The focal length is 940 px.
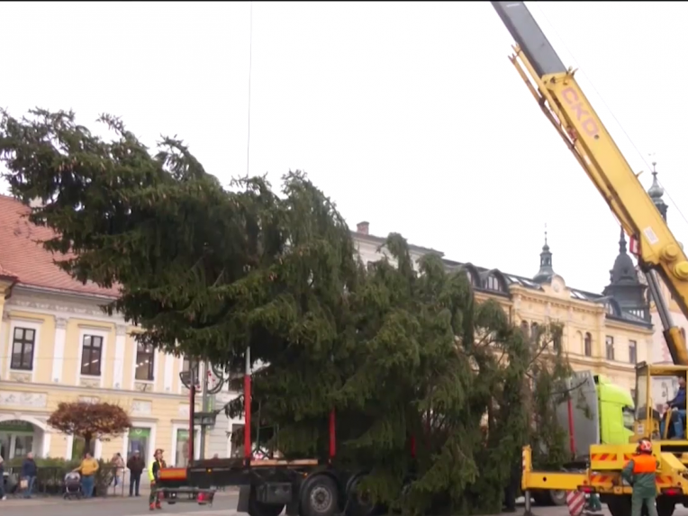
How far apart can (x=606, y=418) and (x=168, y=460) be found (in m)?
21.6

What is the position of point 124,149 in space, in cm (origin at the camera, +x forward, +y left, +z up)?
(1764, 407, 202)

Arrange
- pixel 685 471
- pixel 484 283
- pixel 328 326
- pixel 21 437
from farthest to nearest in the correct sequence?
pixel 484 283 → pixel 21 437 → pixel 328 326 → pixel 685 471

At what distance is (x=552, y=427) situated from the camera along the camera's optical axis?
814 inches

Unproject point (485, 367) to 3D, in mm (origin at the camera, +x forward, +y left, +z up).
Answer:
(20580, -3111, -2410)

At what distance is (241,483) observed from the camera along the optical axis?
59.3 ft

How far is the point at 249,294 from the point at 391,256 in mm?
4504

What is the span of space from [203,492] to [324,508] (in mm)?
4796

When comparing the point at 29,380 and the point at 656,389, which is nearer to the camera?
the point at 656,389

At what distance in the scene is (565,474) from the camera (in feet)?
56.0

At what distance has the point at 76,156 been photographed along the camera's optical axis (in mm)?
16742

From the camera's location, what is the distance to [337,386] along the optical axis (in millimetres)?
19156

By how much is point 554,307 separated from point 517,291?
3495 mm

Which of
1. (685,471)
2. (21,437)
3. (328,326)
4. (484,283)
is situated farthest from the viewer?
(484,283)

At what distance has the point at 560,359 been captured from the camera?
2141 centimetres

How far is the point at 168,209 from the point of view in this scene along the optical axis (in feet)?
56.4

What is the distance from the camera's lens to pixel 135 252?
17480mm

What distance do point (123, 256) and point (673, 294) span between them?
34.7 ft

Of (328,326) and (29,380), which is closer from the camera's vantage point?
(328,326)

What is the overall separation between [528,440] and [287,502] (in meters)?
5.37

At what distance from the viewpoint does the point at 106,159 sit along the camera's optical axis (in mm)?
17182

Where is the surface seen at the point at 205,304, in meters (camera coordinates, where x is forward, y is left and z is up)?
(17.72, 2.58, -0.88)

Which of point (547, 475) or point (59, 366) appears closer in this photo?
point (547, 475)
